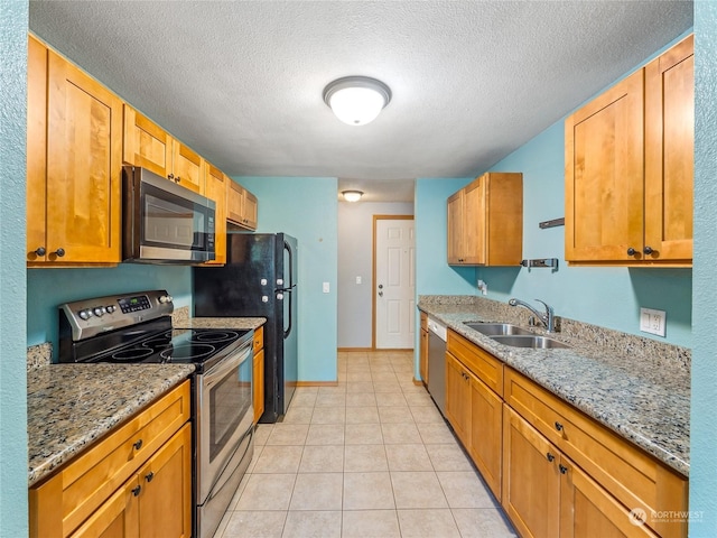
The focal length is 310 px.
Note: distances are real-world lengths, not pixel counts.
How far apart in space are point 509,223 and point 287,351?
2333 millimetres

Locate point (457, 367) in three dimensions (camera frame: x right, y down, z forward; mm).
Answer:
(744, 735, 2344)

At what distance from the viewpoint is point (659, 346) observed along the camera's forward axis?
56.1 inches

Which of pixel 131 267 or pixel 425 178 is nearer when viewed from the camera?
pixel 131 267

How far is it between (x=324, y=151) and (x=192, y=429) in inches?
89.5

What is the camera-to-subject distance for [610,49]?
1.44 metres

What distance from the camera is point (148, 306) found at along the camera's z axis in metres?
2.04

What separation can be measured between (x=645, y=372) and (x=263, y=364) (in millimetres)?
2517

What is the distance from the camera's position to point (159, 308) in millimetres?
2129

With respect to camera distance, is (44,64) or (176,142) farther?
(176,142)

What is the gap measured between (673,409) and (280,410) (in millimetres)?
2618

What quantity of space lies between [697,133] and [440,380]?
2.46 metres

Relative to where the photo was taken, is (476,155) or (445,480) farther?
(476,155)

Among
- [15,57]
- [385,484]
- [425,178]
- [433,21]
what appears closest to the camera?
[15,57]

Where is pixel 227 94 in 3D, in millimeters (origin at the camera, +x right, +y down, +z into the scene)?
(-767, -1024, 1837)

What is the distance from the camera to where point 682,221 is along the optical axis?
1020mm

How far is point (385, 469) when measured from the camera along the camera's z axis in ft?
6.97

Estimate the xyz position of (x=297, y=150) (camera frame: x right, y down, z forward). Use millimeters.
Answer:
(-537, -1039, 2746)

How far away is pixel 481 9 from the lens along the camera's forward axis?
1.21 metres

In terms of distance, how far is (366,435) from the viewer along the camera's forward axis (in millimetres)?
2547

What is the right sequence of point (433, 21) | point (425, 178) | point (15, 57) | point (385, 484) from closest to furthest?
point (15, 57)
point (433, 21)
point (385, 484)
point (425, 178)

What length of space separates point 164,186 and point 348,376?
306 centimetres

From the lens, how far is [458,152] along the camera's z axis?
280 centimetres
